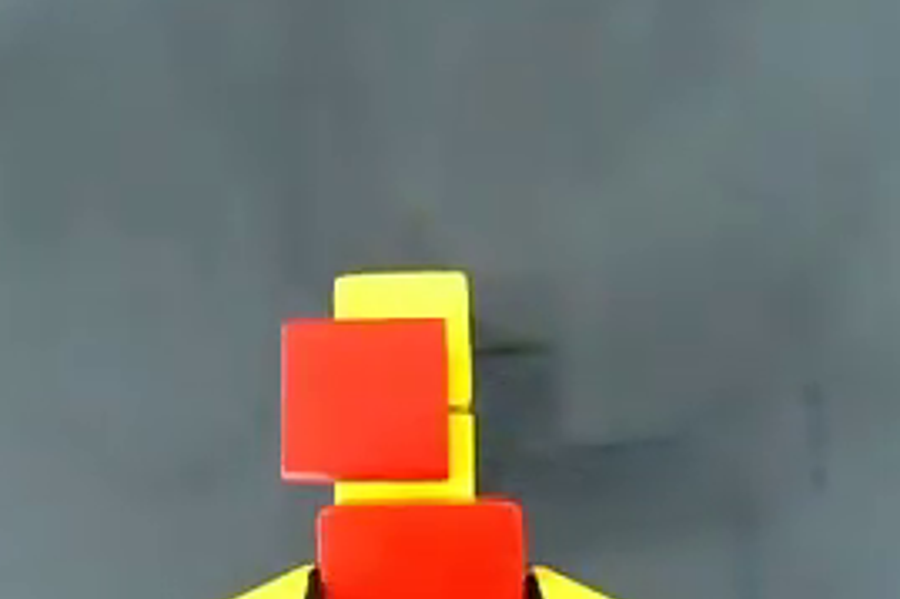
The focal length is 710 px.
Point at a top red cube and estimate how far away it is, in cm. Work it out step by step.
Pixel: (366, 386)
Opposite edges: (282, 399), (446, 399)
Size in pixels = 446 − 282 = 164 px
Physical size ≈ 3.0 cm
Distance from the camera = focal length × physical size ÷ size in pixels = 710 × 3.0 ÷ 164 = 13.0 cm
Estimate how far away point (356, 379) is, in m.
0.127
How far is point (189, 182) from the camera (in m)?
0.265
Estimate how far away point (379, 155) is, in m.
0.265
